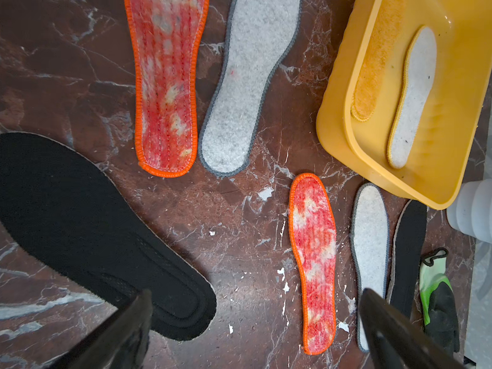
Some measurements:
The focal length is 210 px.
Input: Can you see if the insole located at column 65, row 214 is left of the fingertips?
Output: yep
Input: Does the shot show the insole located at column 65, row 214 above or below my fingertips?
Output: above
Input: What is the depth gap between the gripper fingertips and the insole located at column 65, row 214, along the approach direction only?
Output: around 3.3 inches
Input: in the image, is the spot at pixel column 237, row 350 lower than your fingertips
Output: yep
